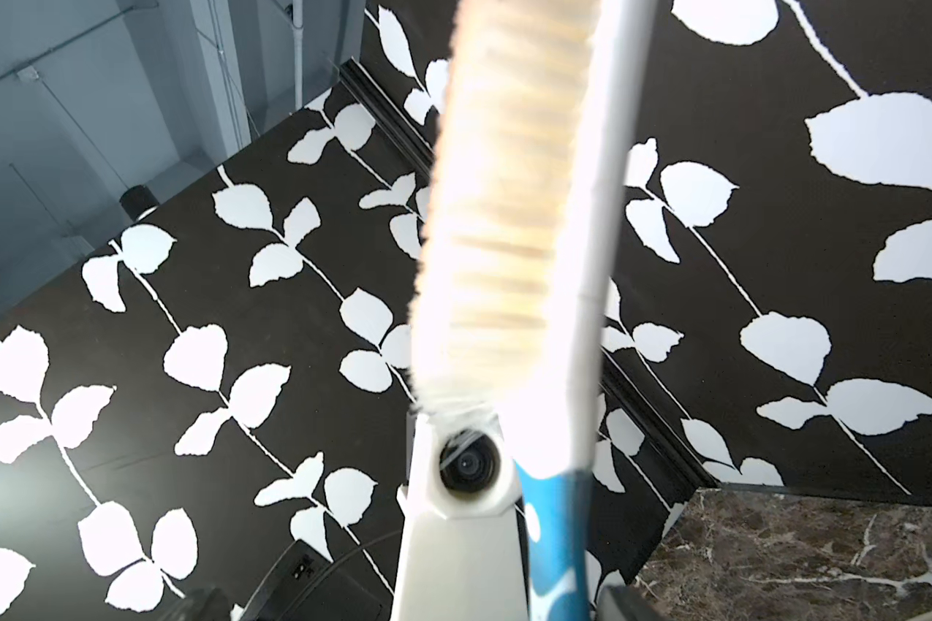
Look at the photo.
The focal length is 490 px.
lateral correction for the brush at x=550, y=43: 1 in to the right
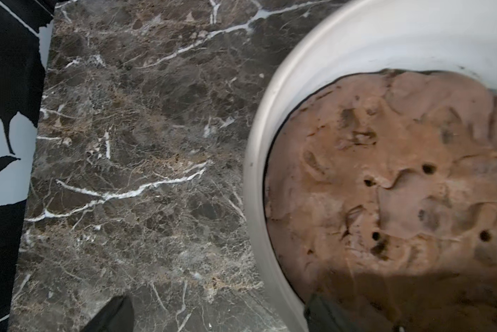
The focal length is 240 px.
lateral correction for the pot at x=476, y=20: 6 in to the right
